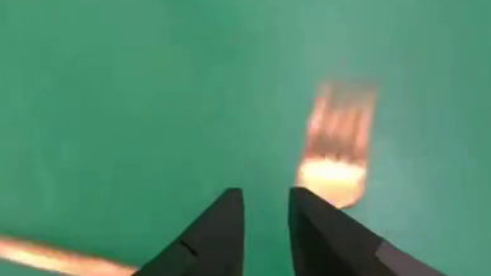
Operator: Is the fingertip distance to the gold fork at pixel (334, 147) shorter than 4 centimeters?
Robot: no
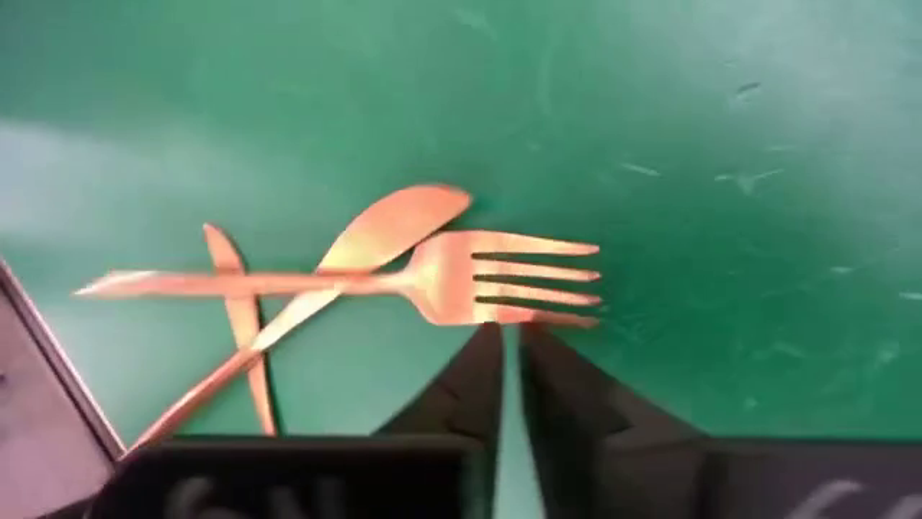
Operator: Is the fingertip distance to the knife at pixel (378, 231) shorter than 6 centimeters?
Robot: yes
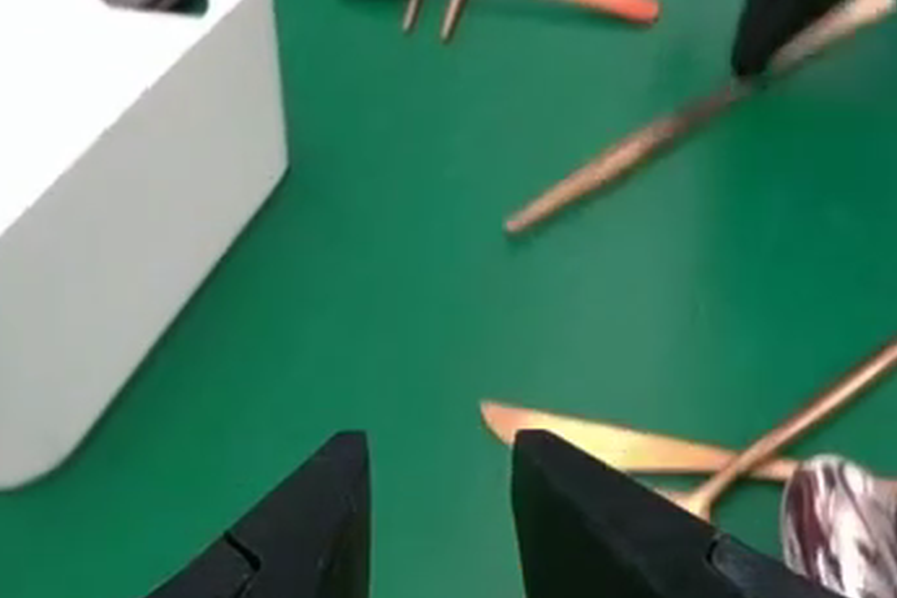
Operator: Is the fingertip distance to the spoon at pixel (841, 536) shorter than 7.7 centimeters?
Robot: no
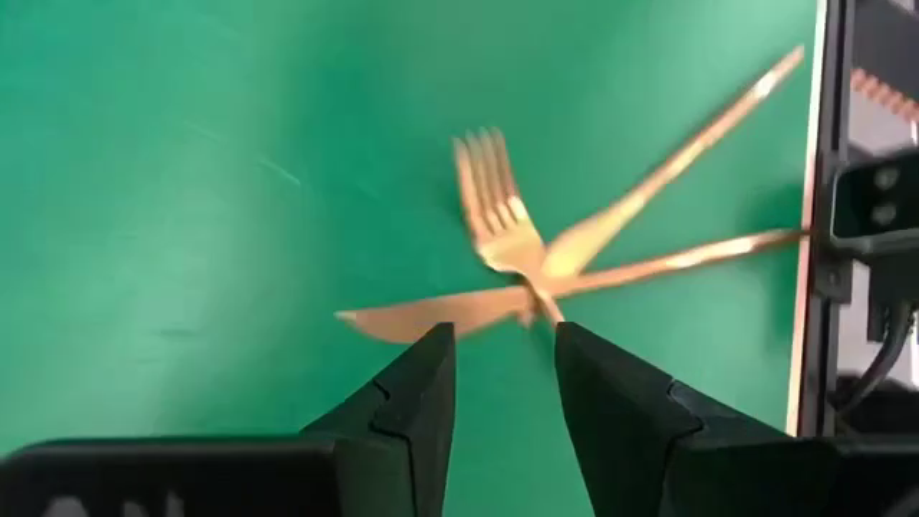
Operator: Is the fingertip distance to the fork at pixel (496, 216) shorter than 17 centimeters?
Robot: yes
